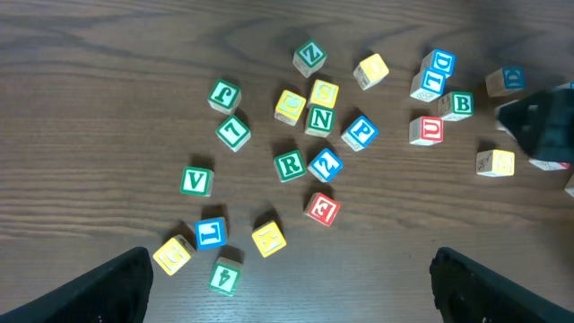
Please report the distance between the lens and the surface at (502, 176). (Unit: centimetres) Looks like 40.1 cm.
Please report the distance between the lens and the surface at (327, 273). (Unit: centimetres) Looks like 36.1 cm.
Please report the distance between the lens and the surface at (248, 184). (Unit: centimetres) Looks like 36.5 cm.
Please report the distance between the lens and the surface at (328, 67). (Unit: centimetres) Looks like 39.6 cm.
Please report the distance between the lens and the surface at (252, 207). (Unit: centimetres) Looks like 36.2 cm.
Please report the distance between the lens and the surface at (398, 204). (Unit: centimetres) Looks like 38.1 cm.
